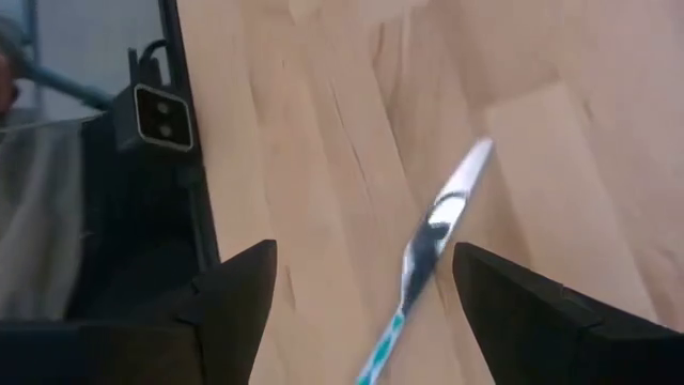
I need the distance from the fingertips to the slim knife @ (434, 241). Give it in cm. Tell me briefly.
Around 9.7 cm, I'd say.
